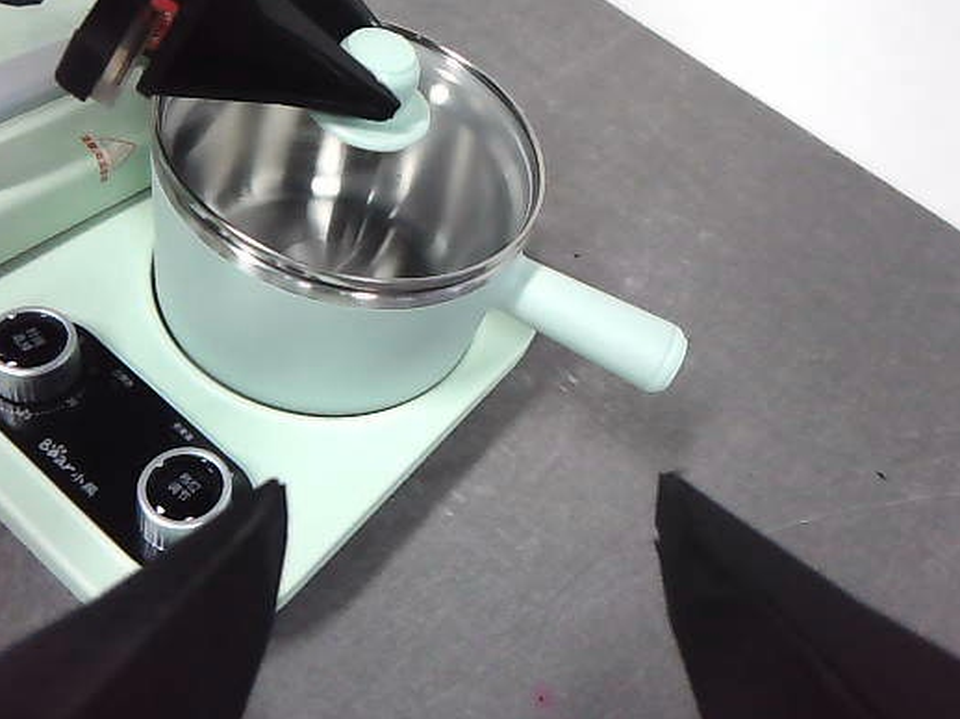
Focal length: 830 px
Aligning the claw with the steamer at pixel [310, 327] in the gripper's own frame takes 0.060 m to the left and 0.047 m down.
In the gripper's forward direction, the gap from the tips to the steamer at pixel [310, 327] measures 0.181 m.
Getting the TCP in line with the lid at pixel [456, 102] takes 0.007 m to the left and 0.021 m up.
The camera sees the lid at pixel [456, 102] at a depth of 0.375 m.
